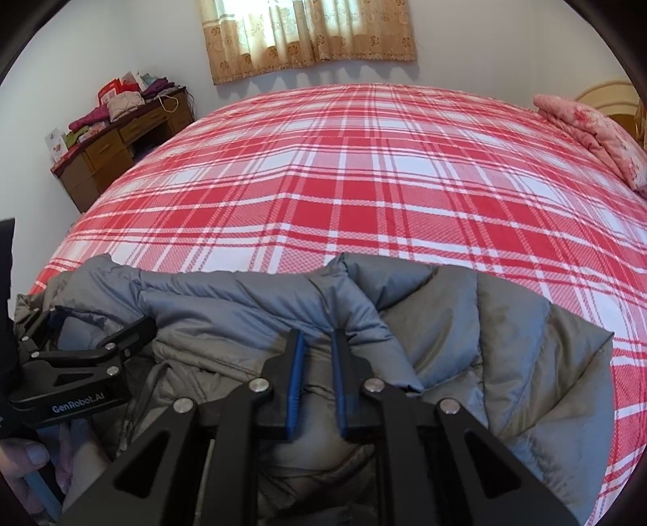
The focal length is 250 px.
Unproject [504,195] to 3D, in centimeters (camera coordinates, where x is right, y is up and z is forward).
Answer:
(19.4, 8.3, 19.0)

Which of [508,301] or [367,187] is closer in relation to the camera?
[508,301]

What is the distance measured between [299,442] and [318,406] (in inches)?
0.67

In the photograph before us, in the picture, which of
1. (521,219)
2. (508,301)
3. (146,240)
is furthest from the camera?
(146,240)

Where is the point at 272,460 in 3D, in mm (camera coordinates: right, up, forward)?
(-15, -66, 70)

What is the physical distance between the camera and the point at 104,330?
12.1 cm

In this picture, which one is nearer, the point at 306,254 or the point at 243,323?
the point at 243,323

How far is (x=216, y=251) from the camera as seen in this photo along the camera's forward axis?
19.4cm

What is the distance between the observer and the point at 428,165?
0.785 feet

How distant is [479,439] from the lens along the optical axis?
47 mm

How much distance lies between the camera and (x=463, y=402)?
0.078 metres

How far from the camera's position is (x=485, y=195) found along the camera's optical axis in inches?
7.61

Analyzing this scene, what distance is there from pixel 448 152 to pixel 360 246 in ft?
0.705

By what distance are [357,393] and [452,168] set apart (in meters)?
0.263

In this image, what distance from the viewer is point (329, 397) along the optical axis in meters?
0.090

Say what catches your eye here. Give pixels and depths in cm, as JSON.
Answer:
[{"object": "plaid sheet", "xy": [343, 182], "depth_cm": 23.3}]

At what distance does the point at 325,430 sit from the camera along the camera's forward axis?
0.077m

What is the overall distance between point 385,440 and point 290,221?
0.178m
